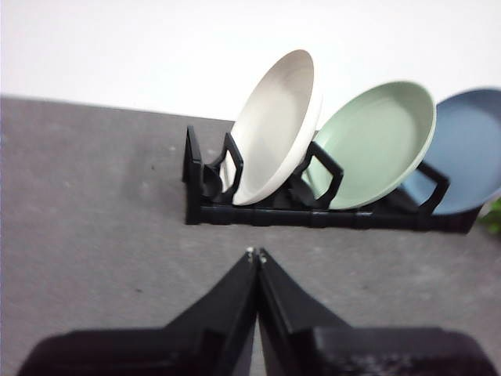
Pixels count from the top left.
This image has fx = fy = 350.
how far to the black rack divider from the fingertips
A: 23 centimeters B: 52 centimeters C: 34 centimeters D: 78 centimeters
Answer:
C
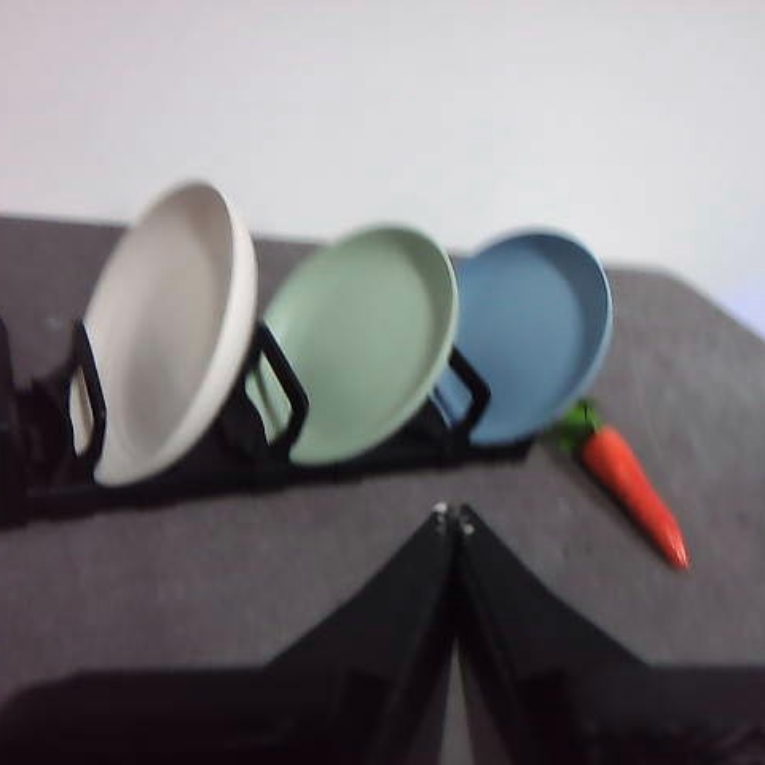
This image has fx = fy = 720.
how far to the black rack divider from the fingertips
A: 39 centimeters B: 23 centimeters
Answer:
A
